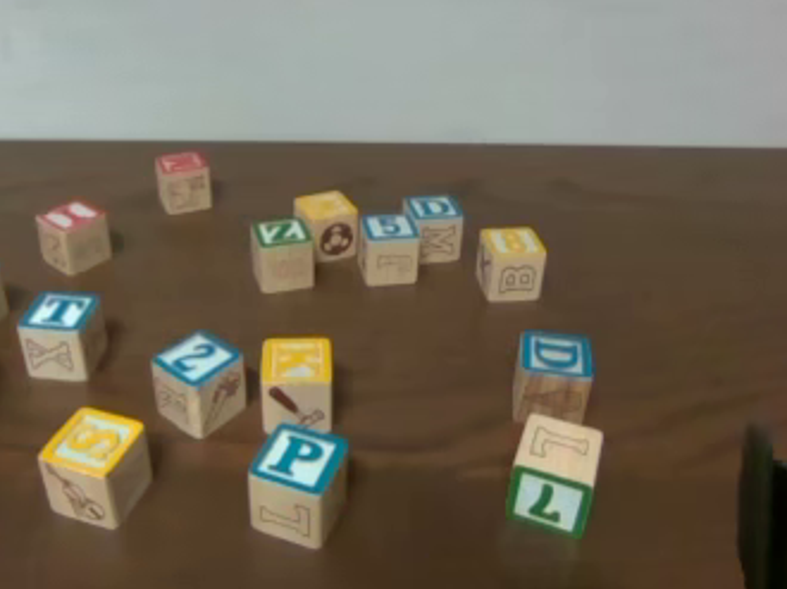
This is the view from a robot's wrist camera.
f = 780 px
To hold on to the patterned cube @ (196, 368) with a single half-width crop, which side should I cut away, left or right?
Right.

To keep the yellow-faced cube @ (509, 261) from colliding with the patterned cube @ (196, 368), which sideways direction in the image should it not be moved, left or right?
Left.

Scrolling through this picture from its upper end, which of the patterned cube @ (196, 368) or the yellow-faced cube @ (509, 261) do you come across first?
The yellow-faced cube.

